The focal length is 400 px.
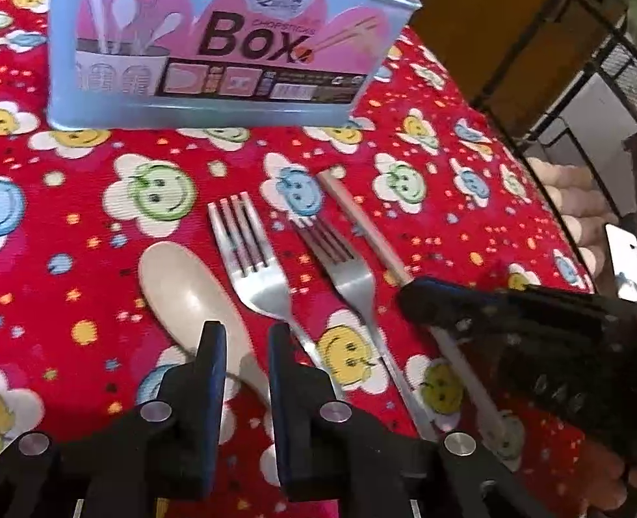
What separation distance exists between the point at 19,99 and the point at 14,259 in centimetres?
11.4

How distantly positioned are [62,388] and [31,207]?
0.074 meters

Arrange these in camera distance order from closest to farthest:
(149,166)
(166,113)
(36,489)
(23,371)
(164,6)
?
(36,489)
(23,371)
(164,6)
(149,166)
(166,113)

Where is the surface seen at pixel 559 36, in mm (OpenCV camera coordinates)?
(535, -442, 637)

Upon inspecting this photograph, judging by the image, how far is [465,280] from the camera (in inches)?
9.09

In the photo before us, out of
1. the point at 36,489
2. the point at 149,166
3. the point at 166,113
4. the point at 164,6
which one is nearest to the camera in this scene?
the point at 36,489

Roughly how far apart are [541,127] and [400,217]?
23.01 inches

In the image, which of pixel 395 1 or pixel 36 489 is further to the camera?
pixel 395 1

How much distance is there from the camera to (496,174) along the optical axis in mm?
313

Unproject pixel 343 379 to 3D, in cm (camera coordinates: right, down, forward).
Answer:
(1.2, 5.1, 16.6)

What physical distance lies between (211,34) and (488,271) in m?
0.210

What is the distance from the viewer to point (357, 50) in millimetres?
201

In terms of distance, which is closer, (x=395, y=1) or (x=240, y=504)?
(x=240, y=504)

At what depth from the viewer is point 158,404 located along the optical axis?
7.9 cm

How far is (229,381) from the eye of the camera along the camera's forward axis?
5.65 inches

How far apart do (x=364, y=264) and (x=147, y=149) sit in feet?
0.382

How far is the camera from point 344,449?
7.3 centimetres

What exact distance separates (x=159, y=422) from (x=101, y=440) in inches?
0.51

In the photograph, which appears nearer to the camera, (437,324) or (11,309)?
(11,309)

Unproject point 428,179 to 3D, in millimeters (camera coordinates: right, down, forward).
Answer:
(74, -51, 256)

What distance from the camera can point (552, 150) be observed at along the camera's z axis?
0.619 metres

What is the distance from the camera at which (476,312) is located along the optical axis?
166 mm

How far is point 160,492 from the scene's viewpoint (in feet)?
0.215
